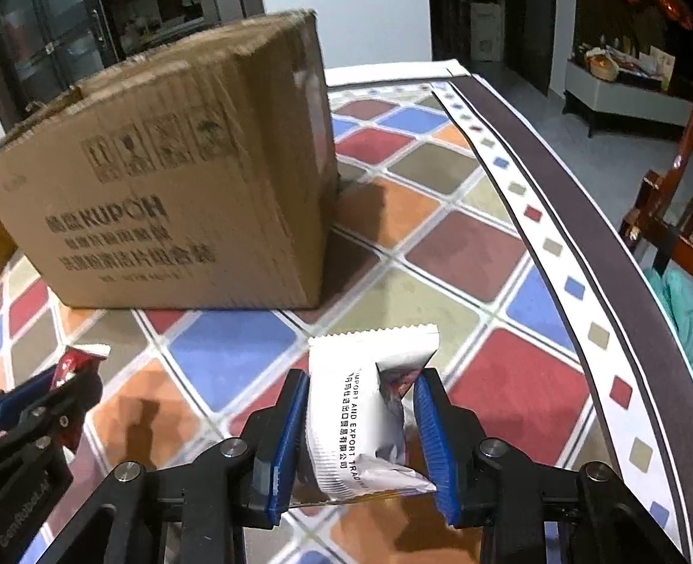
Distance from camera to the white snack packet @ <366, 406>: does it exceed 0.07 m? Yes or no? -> Yes
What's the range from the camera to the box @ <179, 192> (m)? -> 0.153 m
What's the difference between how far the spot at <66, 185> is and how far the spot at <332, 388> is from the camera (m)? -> 0.048 m
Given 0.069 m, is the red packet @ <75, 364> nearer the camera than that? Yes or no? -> No
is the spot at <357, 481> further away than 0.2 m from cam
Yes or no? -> No
